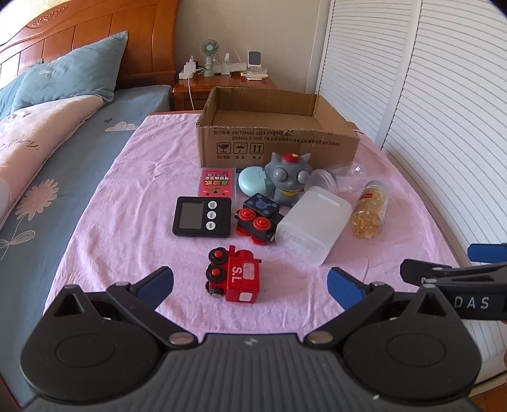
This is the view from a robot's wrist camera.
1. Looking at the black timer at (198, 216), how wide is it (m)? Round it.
Roughly 0.07 m.
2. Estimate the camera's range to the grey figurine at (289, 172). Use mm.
Looks like 282 mm.
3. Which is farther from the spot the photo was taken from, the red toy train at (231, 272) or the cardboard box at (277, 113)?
My answer is the cardboard box.
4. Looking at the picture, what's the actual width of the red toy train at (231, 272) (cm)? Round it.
I'd estimate 5 cm.
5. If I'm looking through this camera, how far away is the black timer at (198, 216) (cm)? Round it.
The depth is 28 cm.
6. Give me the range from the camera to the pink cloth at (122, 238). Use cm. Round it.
Around 26 cm.
